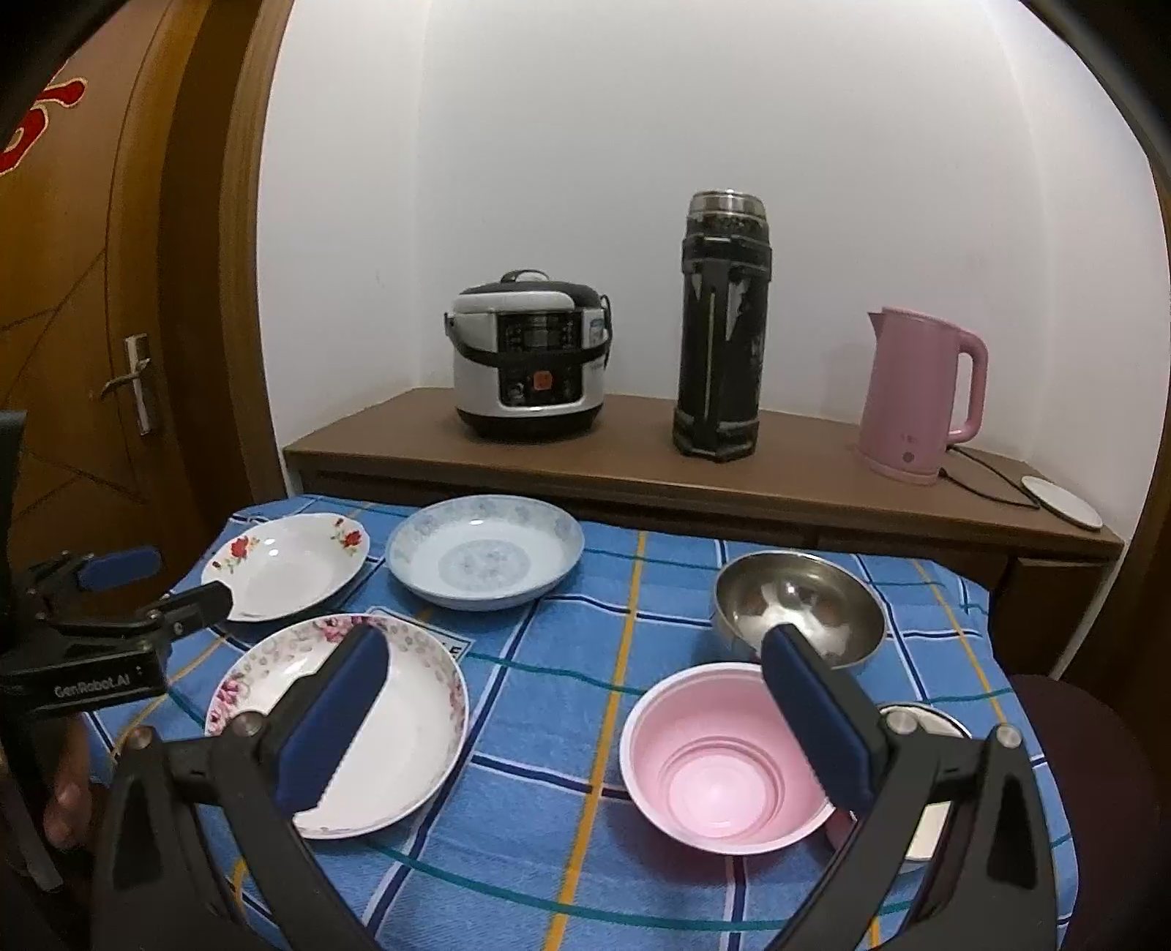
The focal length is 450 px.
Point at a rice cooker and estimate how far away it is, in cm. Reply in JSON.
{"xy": [530, 338], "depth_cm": 51.2}
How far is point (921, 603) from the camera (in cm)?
33.1
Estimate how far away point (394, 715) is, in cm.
24.4
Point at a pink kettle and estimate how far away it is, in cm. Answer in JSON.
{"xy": [904, 437], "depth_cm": 47.5}
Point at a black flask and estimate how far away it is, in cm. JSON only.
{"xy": [725, 242], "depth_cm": 41.7}
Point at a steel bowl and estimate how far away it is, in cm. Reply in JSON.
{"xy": [762, 589], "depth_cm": 30.9}
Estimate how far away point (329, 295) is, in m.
0.600
